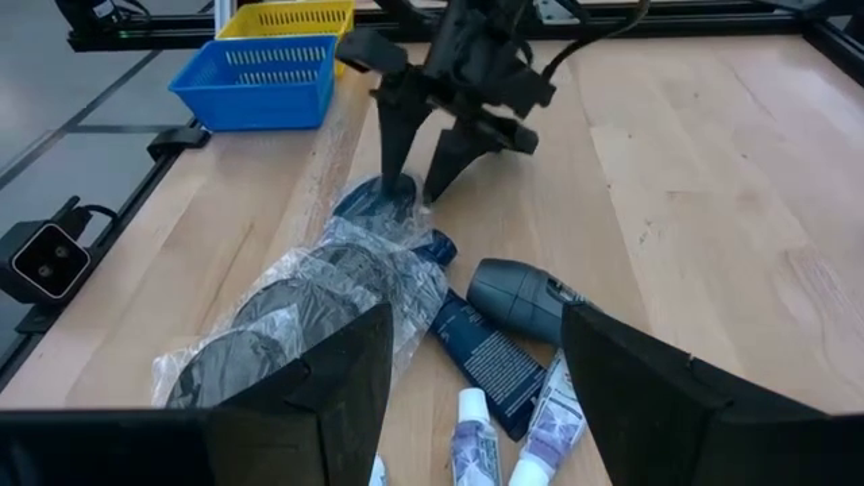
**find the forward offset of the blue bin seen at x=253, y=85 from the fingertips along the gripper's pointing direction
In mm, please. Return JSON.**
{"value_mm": 350}

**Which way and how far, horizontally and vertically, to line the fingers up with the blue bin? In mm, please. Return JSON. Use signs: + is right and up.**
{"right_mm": -186, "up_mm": 53}

